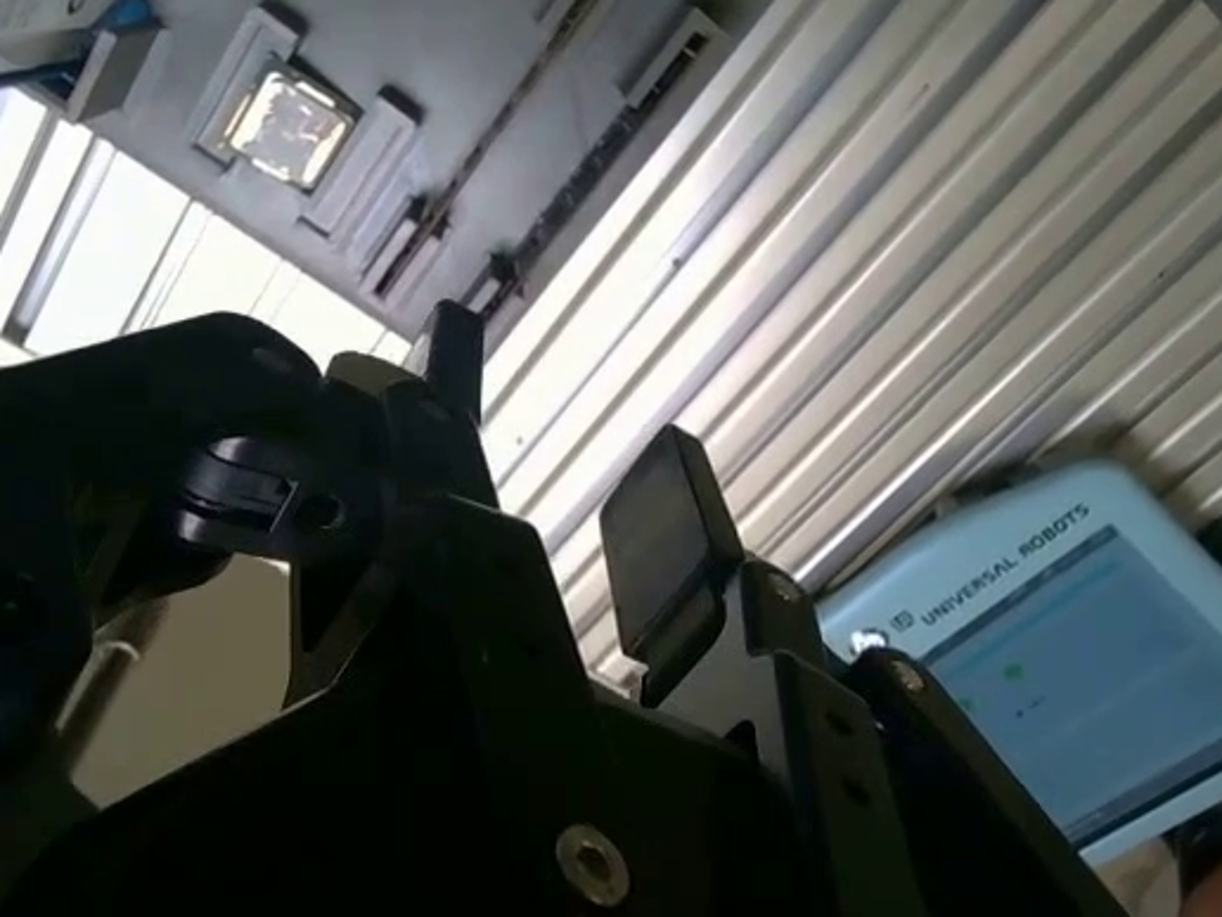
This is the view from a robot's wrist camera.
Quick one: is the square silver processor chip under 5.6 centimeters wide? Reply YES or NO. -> YES.
